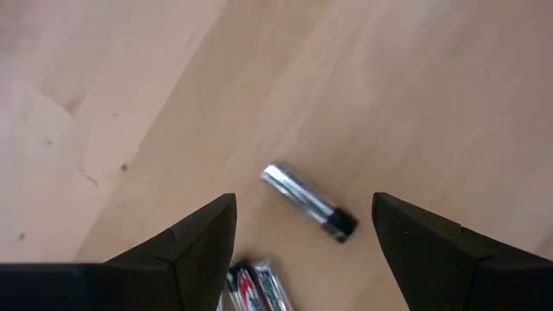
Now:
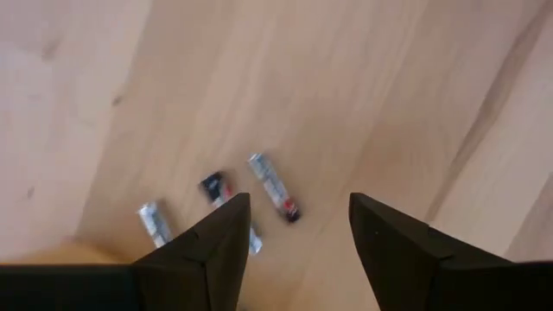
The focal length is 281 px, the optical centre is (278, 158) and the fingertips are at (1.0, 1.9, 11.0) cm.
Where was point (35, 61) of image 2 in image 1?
[57, 110]
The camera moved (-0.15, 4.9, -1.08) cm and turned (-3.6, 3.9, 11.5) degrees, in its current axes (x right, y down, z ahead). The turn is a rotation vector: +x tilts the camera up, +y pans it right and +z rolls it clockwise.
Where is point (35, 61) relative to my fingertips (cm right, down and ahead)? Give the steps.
Match in image 1: (57, 110)
Lens distortion: small
Without the rotation = (57, 110) rotated by (3.6, -3.9, -11.5) degrees = (15, 139)
Parallax in y = 139 − 61 = 78 px
Pixels from centre = 139 − 158 = -19 px
Depth = (focal length × move down − pixels from centre × move ahead) / parallax = (281 × 4.9 − (-19) × (-1.08)) / 78 = (1376.9 − 20.52) / 78 = 1356.38 / 78 = 17.4 cm
Right of the camera ≈ -15.3 cm
Down from the camera ≈ -6.1 cm
From the fingertips = (right, down, depth) − fingertips = (-15.3, -6.1, 17.4) − (1.0, 1.9, 11.0) = (-16.3, -8.0, 6.4) cm
Between the fingers? no
